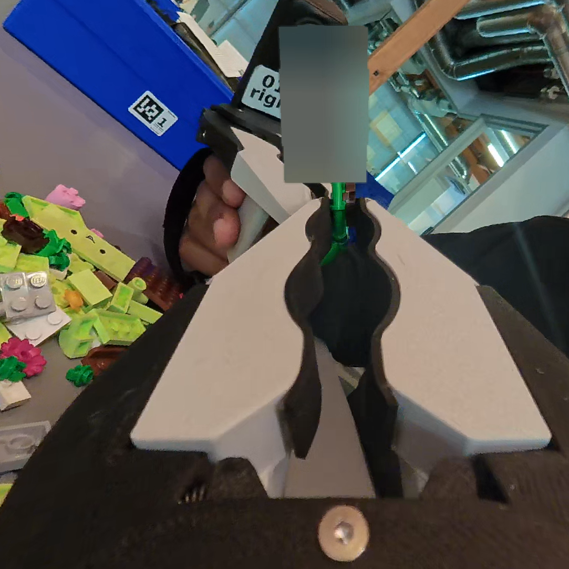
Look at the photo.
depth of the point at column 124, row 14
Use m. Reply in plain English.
Somewhere near 0.402 m.
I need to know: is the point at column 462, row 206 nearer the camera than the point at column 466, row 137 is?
yes
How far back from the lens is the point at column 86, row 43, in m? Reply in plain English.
Roughly 0.414 m from the viewpoint.
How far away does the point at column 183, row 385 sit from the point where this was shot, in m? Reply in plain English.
0.078 m from the camera.
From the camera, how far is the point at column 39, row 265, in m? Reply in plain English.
0.188 m or so.
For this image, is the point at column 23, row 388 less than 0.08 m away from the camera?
no
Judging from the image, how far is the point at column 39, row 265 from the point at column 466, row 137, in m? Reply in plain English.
4.427 m or so.
